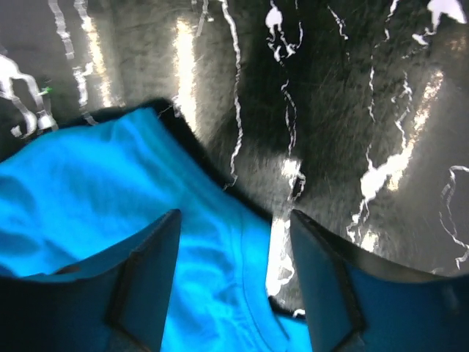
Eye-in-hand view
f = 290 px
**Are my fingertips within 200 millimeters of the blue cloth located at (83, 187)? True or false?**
true

